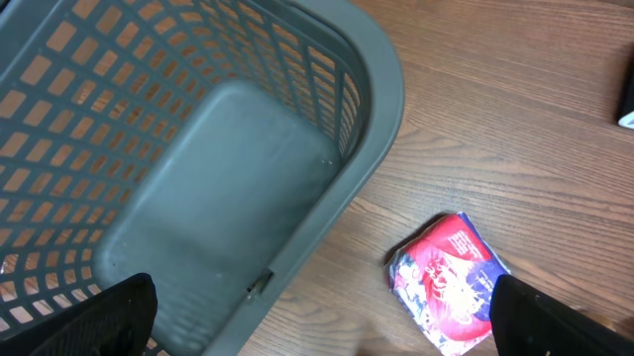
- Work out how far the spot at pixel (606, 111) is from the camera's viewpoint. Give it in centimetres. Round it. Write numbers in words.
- Forty-three centimetres
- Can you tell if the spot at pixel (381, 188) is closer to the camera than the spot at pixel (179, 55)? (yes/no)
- No
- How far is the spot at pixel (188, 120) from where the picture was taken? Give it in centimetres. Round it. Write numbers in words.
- Forty-six centimetres
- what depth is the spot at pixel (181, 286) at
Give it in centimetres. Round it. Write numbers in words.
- Forty-six centimetres
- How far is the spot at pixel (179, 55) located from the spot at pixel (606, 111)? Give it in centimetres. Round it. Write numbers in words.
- Fifty-six centimetres
